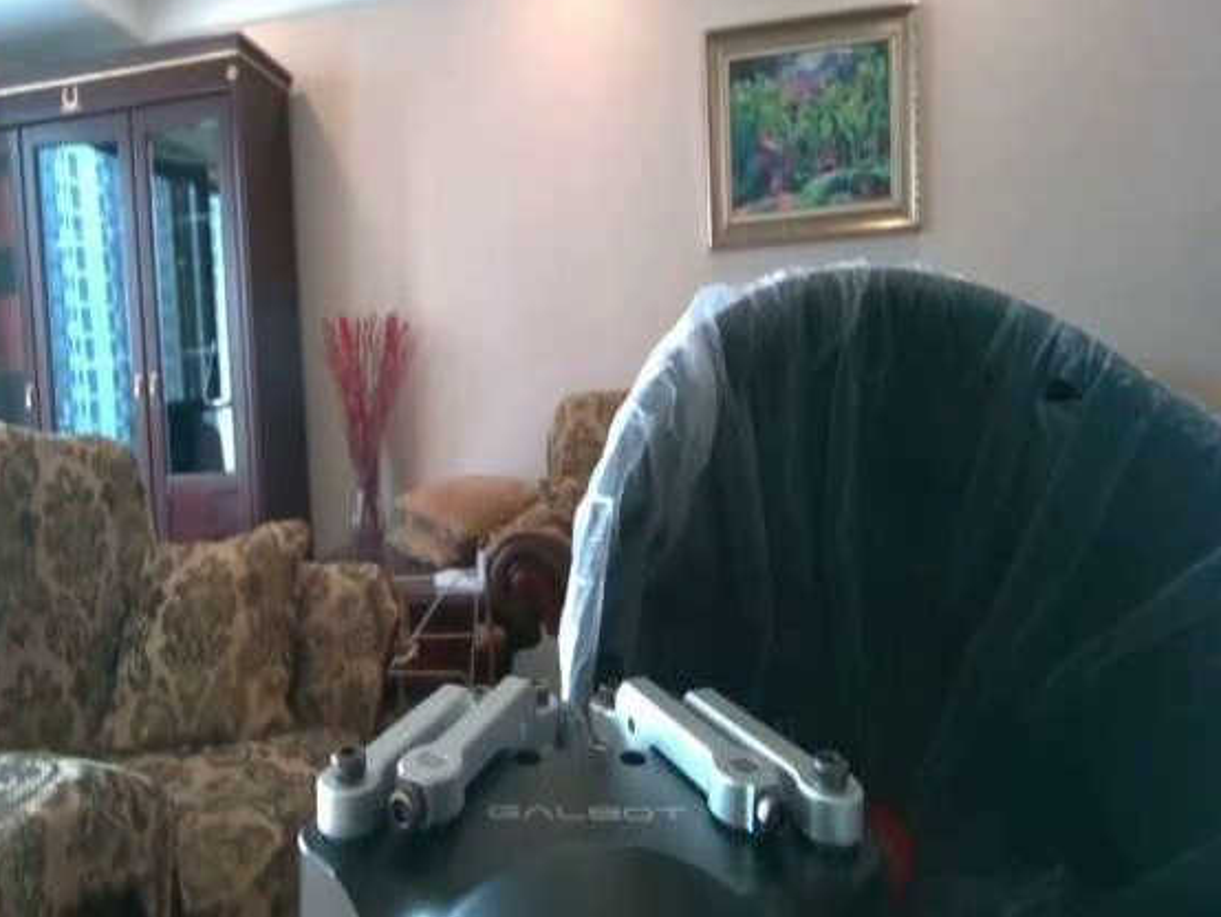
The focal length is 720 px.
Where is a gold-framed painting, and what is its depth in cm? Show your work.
Location: (814, 98)
Opposite edges: (708, 128), (919, 122)
Apparent size = sqrt((919 - 708)^2 + (128 - 122)^2) = 211 px
True size: about 77.7 cm
Distance from the camera = focal length * true size / apparent size = 720 * 77.7 / 211 = 265.1 cm
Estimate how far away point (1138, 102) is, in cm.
253.7
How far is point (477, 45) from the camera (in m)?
3.008
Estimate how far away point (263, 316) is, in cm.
287.7
